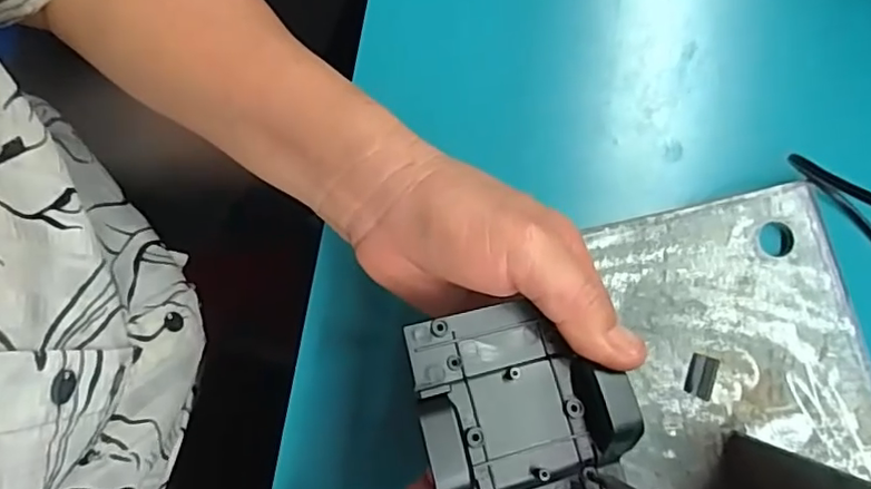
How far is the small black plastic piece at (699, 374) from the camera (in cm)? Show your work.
Edges: (707, 355), (695, 397)
Real span: about 2.2 cm
Apparent span = sqrt((707 - 695)^2 + (397 - 355)^2) = 44 px
Focal length: about 620 px
Distance from the camera = focal length * real span / apparent span = 620 * 2.2 / 44 = 31.0 cm
